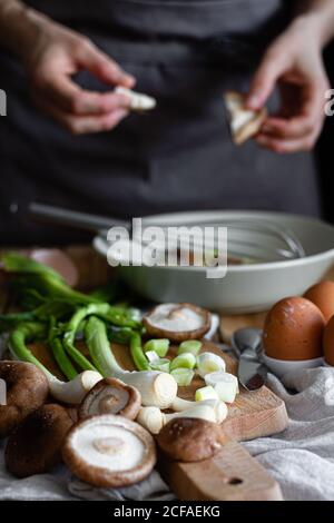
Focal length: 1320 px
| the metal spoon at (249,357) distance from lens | 40.8 in. |
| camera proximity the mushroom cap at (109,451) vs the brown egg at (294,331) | The mushroom cap. |
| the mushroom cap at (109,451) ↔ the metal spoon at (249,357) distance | 8.7 in. |
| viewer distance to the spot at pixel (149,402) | 36.6 in. |
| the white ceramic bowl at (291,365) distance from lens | 39.8 in. |
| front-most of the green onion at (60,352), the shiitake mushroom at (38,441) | The shiitake mushroom. |
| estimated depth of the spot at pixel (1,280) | 50.1 in. |
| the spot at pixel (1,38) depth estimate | 53.1 in. |
